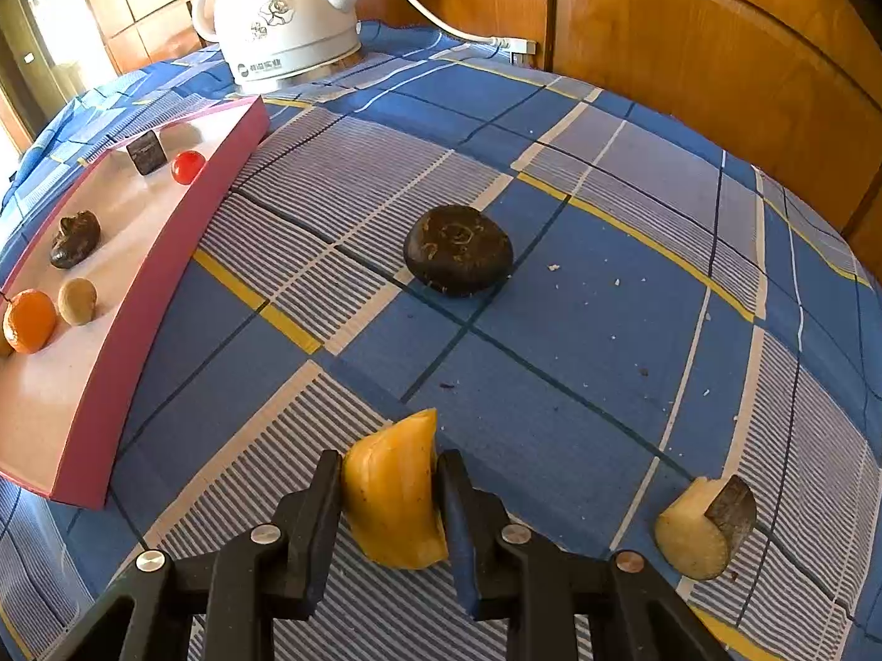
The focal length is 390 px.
Trimming one side off the image so that the part of the blue plaid cloth at (x=681, y=323) is cut out, which side goes, the left or right?
A: right
B: left
A
Leaving out the nearer of the dark round fruit at (x=458, y=249) and the white kettle at (x=277, y=54) to the camera, is the white kettle at (x=277, y=54) the one left?
A: yes
B: no
A
Suppose the robot spins its wrist half a turn around the camera's viewing axis. Would the white kettle at (x=277, y=54) then appear left or right of the dark round fruit at (x=458, y=249)?
A: left
B: right
B
A time-of-flight sensor at the camera times light round trips. Which gives the longer round trip: the yellow fruit wedge at (x=395, y=521) or the white kettle at (x=277, y=54)?
A: the yellow fruit wedge
B: the white kettle
B
If the camera fired its flash, would the yellow fruit wedge at (x=395, y=521) catch more of that light than the dark round fruit at (x=458, y=249)?
A: no
B: yes
B
After spinning the image half a turn, is the blue plaid cloth at (x=681, y=323) on the right-hand side?
A: yes
B: no
B
